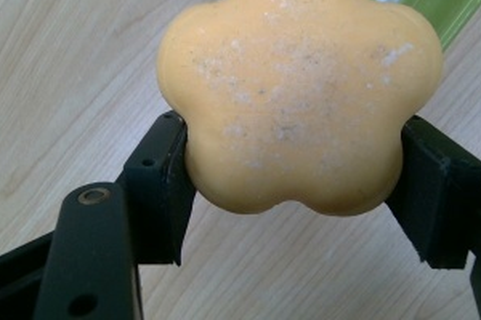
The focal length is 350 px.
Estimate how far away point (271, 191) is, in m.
0.067
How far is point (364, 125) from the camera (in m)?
0.063
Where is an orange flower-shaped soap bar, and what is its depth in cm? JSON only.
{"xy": [300, 64], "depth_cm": 6.1}
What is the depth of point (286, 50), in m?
0.062
